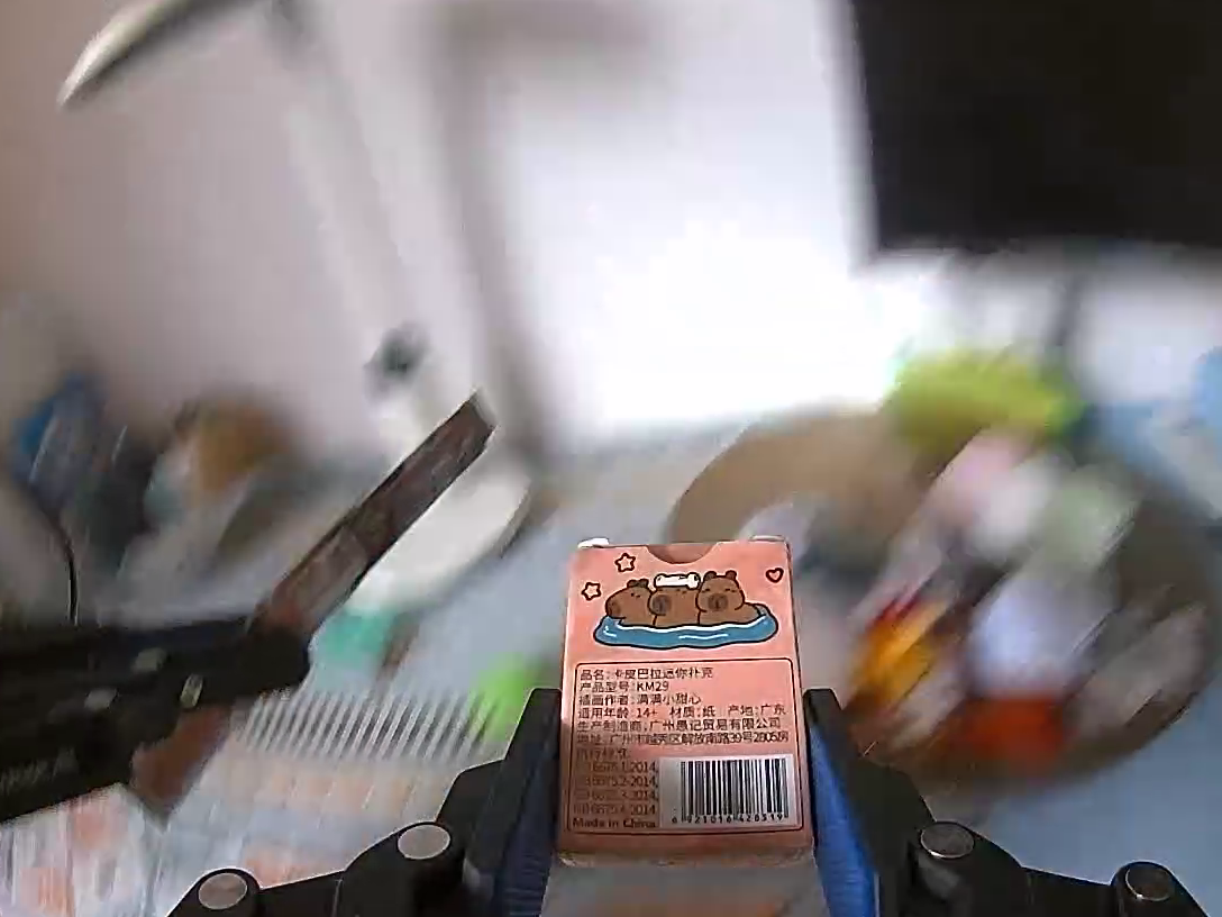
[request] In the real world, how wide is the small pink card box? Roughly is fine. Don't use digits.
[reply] four centimetres
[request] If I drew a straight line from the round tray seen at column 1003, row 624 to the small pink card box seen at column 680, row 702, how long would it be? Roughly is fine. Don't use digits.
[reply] twenty-one centimetres
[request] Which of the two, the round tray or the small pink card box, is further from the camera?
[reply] the round tray
